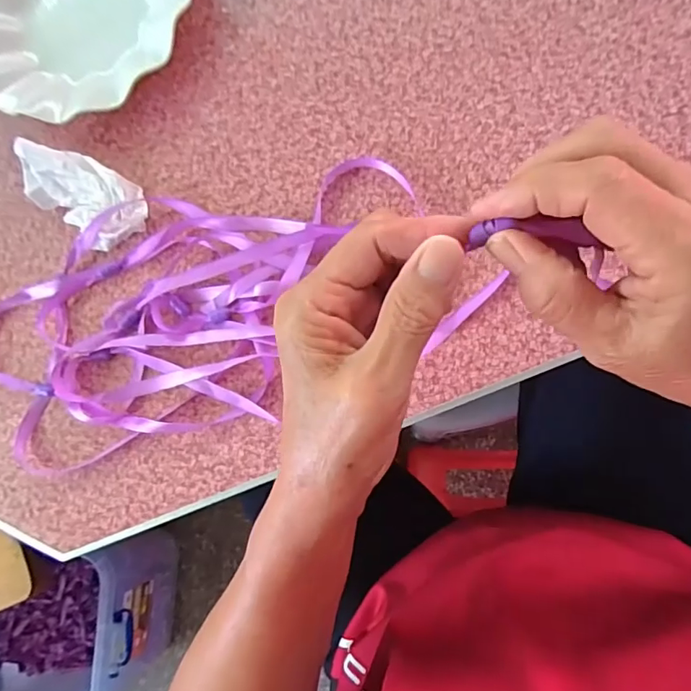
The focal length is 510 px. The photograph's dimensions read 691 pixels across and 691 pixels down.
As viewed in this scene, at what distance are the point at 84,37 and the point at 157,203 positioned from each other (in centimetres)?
14.0

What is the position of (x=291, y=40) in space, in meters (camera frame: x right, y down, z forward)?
(-0.036, -0.220, 0.388)

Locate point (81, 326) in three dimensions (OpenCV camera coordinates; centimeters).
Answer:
(-19.4, -1.2, 40.6)

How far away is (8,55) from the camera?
42.2 cm

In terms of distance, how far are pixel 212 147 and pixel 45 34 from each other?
0.160 m

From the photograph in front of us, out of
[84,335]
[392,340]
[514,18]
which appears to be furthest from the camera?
[84,335]

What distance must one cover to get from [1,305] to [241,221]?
20.0cm

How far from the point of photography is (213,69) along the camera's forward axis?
0.401m

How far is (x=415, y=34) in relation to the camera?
366 millimetres

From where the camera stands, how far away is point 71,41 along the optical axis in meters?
0.418

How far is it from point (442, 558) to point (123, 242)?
34.5cm

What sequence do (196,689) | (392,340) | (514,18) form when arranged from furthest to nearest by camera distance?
(514,18) → (196,689) → (392,340)

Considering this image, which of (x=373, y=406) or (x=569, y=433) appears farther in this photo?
(x=569, y=433)

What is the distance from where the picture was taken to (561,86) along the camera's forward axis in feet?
1.108

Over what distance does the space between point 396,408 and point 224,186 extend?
26.3 cm

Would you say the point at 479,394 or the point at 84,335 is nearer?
the point at 479,394

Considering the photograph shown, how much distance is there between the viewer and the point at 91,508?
1.276 feet

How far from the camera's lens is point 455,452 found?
1.024 meters

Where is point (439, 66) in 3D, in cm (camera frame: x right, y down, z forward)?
(6.8, -19.2, 36.0)

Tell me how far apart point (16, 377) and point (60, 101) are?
0.689 feet

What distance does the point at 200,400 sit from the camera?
14.77 inches

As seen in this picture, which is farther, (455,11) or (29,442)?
(29,442)

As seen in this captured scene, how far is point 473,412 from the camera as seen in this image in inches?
33.30
